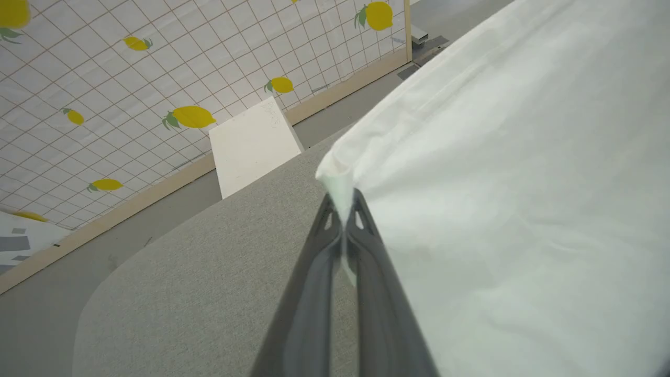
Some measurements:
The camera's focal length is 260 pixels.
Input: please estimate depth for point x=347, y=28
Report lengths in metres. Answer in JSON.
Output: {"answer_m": 0.717}
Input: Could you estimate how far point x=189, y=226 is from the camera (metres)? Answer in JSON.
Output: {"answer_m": 0.330}
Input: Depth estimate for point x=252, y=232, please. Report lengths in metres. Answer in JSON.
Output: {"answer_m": 0.291}
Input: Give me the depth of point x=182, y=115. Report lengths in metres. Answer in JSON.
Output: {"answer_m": 0.704}
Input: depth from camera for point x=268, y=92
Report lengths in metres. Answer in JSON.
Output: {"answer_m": 0.761}
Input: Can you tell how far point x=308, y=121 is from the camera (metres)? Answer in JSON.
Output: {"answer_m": 0.896}
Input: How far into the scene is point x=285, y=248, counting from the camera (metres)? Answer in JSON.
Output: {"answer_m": 0.266}
